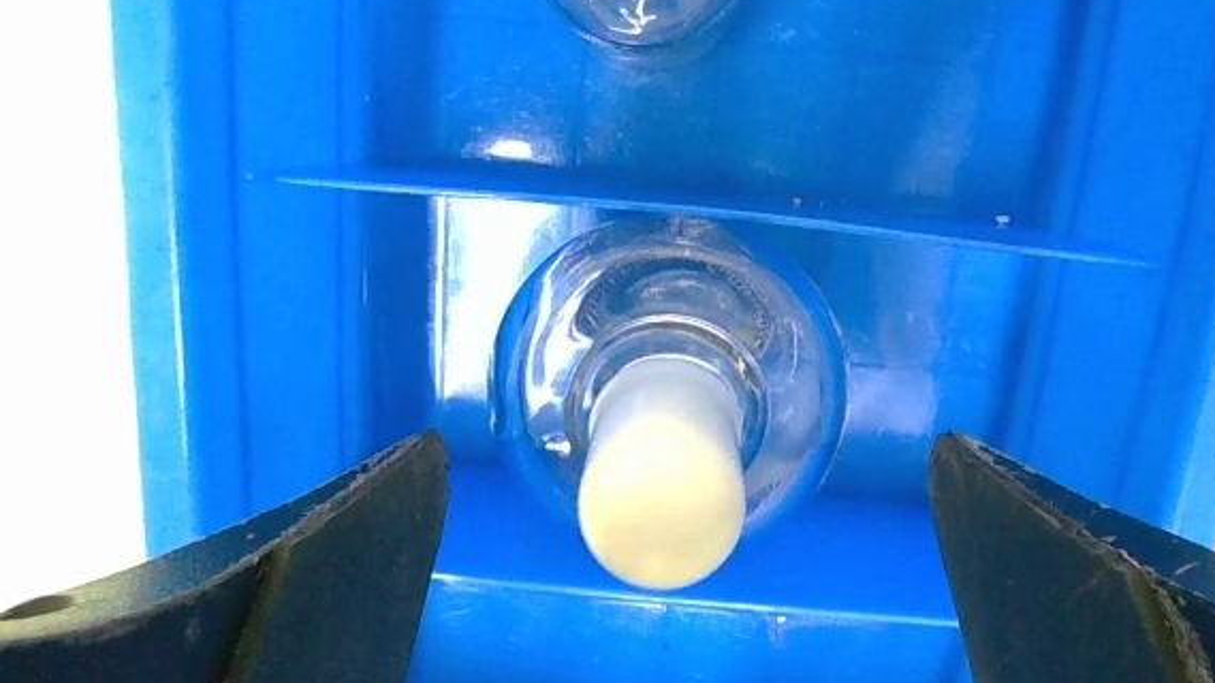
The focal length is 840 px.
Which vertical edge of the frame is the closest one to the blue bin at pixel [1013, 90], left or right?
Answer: right
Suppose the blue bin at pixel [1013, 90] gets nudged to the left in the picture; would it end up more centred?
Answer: yes
